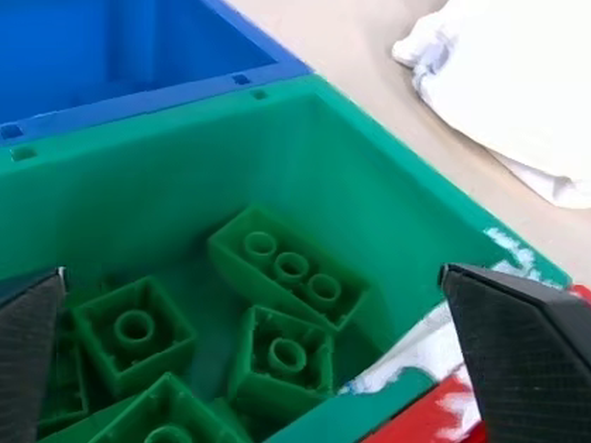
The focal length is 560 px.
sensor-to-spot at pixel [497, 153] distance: 34.9 centimetres.
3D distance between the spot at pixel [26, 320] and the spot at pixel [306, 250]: 15.0 centimetres.
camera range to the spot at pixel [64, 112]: 16.3 centimetres.
